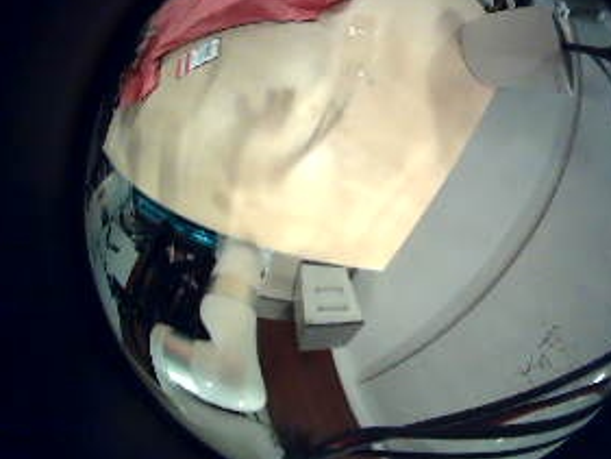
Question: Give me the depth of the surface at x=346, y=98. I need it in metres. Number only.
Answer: 0.193

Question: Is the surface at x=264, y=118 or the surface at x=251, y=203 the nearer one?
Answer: surface at x=264, y=118

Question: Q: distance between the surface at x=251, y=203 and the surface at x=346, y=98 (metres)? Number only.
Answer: 0.231

